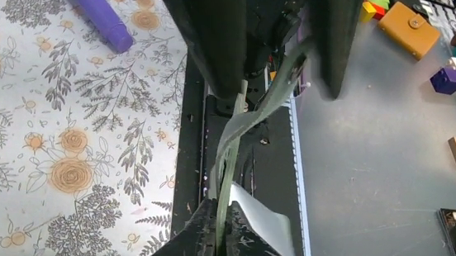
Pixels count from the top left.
Which side of the image, left or right, is nearer to the purple bar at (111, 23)?
Left
Which image direction, left or right, takes a centred tool toward the card holder at (405, 24)?
Right
